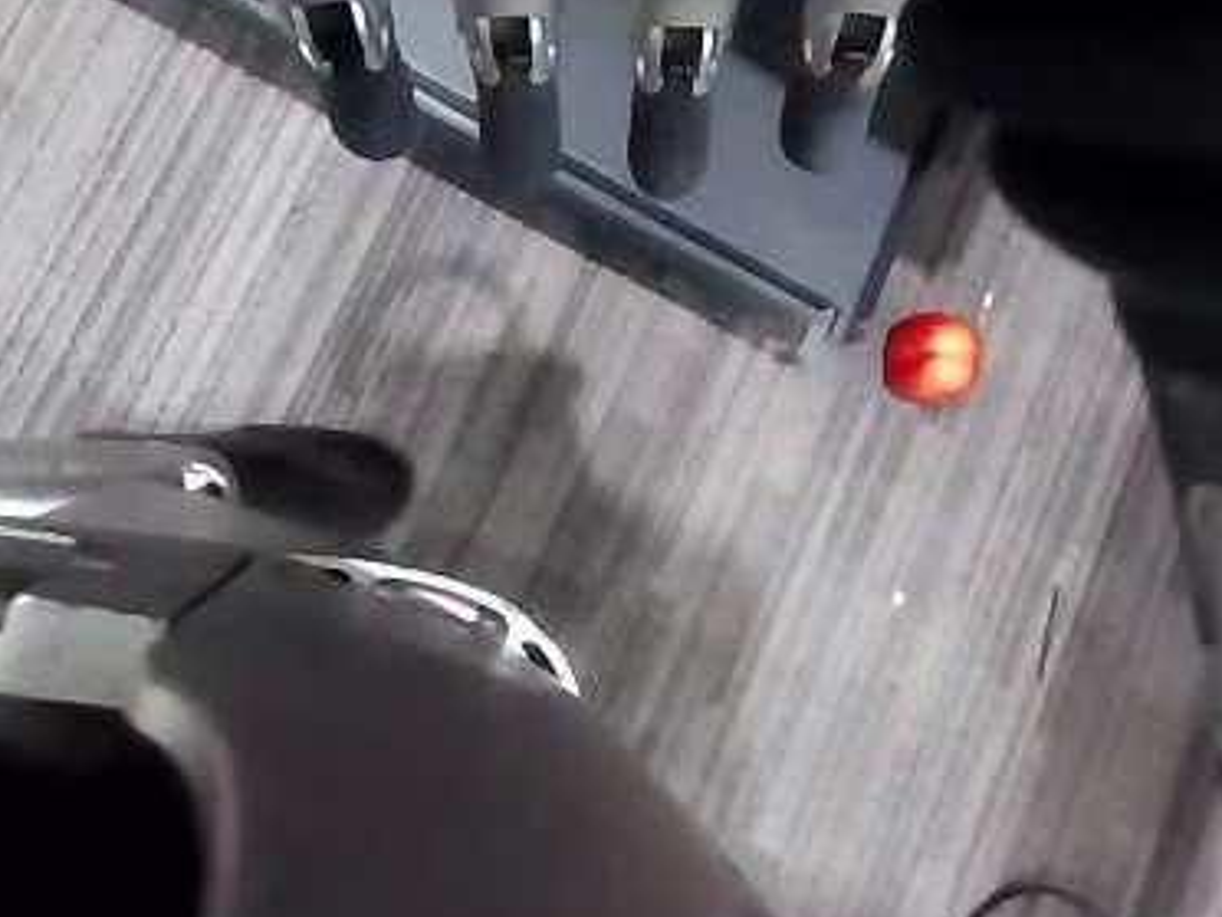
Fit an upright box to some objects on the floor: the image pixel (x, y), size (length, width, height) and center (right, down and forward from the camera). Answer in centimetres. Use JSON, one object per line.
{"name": "red ball", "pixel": [934, 359], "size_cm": [5.6, 5.0, 5.1], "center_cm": [21.3, -6.6, 67.8]}

